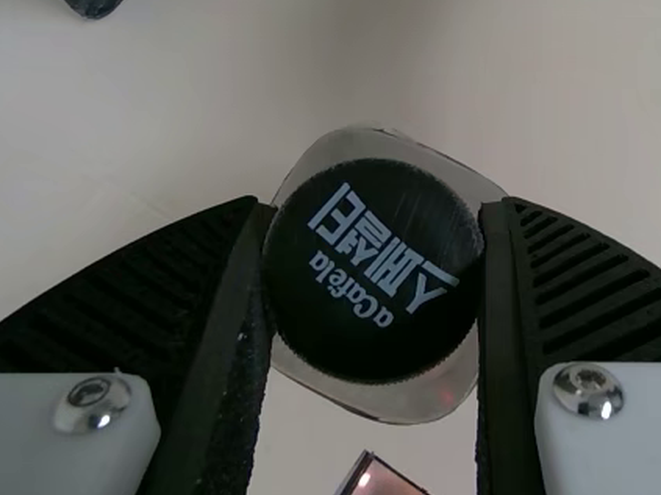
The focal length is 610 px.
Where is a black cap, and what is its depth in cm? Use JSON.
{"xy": [375, 245], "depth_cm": 10.5}
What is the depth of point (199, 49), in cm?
32.2
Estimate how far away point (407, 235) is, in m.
0.106
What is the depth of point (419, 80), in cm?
32.2
